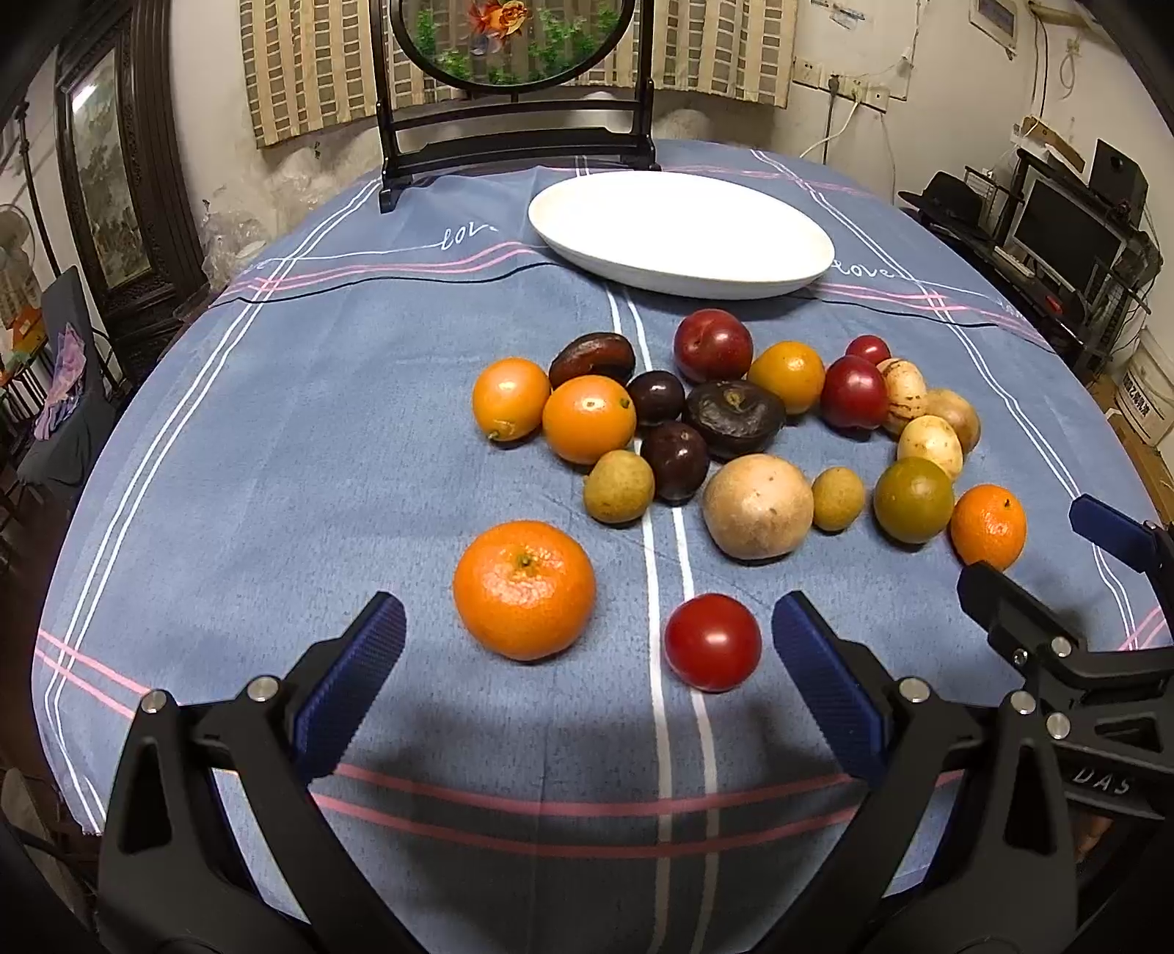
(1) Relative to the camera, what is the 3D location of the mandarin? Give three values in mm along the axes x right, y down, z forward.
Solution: (-18, 36, 125)
